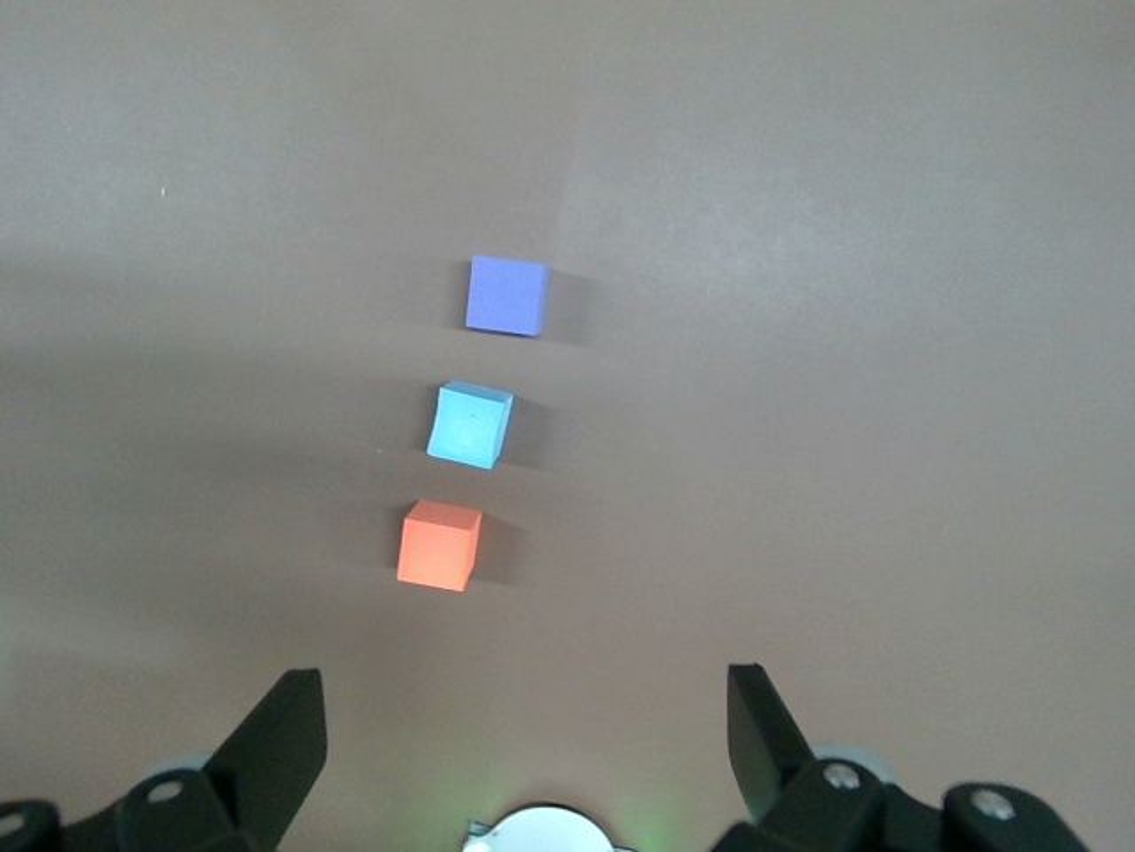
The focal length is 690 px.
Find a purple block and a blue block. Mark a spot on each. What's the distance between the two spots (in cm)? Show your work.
Purple block: at (506, 293), depth ≈ 57.4 cm
Blue block: at (472, 425), depth ≈ 60.0 cm
Offset across the image ≈ 11.4 cm
Depth offset = 60.0 - 57.4 = 2.6 cm
Distance = √(offset across the image² + depth offset²) = √(11.4² + 2.6²) = 11.7 cm
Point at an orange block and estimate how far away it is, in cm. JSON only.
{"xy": [440, 544], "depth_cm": 62.5}
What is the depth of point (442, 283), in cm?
63.5
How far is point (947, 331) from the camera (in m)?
0.617
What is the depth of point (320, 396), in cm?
66.3
